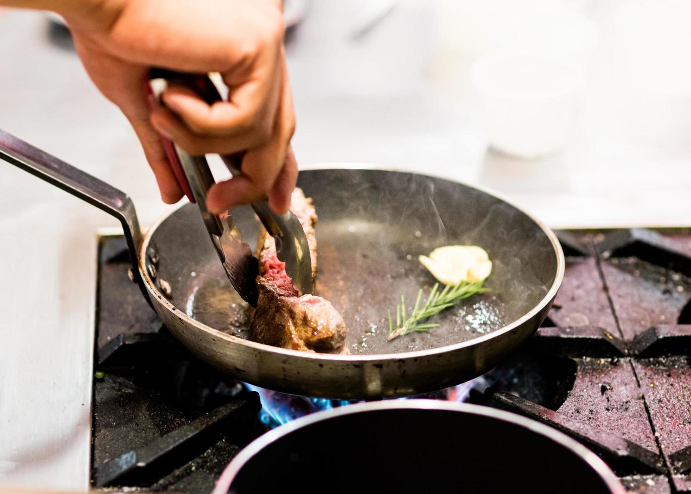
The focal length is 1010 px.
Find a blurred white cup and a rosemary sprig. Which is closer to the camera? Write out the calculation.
Blurred white cup: at (528, 102), depth ≈ 80.9 cm
Rosemary sprig: at (430, 307), depth ≈ 65.8 cm
Compare the depths: 65.8 < 80.9
Answer: rosemary sprig
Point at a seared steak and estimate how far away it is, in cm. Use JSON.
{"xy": [285, 301], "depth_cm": 59.4}
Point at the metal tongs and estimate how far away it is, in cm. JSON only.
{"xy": [224, 229], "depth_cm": 60.0}
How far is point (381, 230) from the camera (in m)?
0.749
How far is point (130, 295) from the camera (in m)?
0.698
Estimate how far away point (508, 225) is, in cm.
70.7
